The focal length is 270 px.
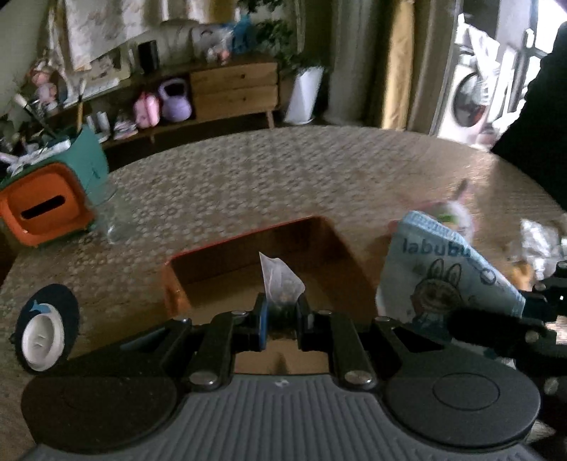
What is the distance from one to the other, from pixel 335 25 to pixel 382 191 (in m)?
1.51

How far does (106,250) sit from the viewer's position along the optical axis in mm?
333

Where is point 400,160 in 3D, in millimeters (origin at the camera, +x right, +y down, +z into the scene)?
(249, -160, 503)

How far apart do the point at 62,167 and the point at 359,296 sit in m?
0.41

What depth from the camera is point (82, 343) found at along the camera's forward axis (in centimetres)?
23.4

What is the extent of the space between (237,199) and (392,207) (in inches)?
9.72

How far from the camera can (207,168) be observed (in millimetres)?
469

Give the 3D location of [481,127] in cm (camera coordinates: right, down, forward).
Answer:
(174.9, -95.7, 168.1)

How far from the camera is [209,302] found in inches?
11.22

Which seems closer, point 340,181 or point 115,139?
point 340,181

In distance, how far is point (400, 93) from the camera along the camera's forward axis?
4.465 feet

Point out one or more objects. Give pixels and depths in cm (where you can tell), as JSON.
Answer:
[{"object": "yellow toy", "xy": [519, 273]}, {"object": "white disc", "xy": [42, 333]}, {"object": "mask", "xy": [442, 283], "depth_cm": 12.3}, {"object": "orange-and-teal container", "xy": [46, 205]}, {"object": "clear glass", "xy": [113, 220]}, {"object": "small clear plastic bag", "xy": [279, 279]}]

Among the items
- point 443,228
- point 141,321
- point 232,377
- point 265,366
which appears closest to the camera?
point 232,377

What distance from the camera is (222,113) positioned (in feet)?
4.71

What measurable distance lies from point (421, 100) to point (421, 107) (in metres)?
0.06

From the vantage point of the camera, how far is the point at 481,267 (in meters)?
0.11

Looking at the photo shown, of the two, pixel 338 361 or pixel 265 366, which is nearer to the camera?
pixel 338 361

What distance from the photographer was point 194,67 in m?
1.24
